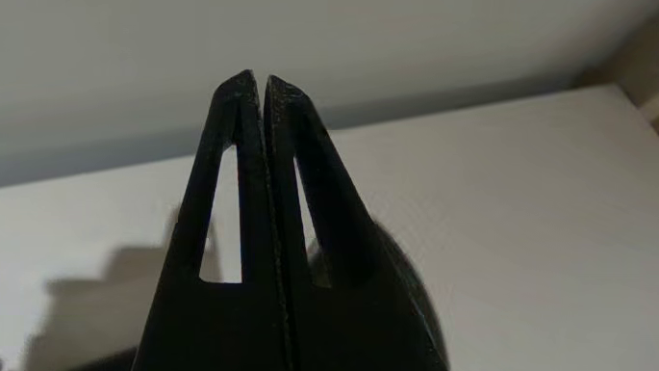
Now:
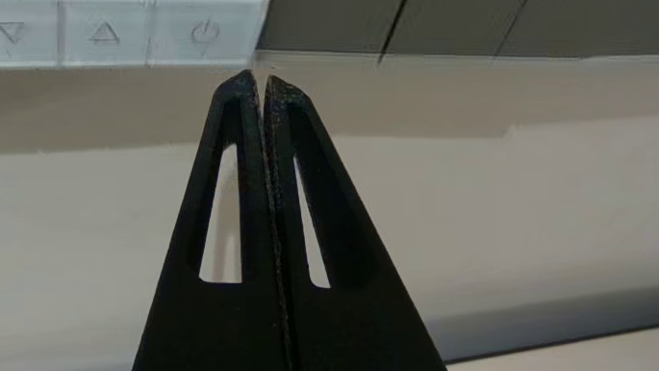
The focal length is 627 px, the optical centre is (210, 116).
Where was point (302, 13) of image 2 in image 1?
out of view
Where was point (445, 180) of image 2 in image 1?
out of view
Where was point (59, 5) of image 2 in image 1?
out of view
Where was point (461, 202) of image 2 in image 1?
out of view
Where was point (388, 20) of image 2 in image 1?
out of view
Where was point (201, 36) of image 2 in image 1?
out of view
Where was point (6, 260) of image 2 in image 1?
out of view
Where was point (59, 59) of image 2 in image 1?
out of view
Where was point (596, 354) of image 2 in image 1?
[422, 122]
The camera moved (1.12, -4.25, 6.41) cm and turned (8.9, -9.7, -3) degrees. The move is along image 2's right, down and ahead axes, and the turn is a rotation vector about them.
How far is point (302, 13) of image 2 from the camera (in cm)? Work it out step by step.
In image 1: out of view, so can't triangulate
Depth ≈ 12.4 cm
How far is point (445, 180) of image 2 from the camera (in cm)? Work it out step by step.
In image 1: out of view, so can't triangulate
Depth ≈ 21.3 cm
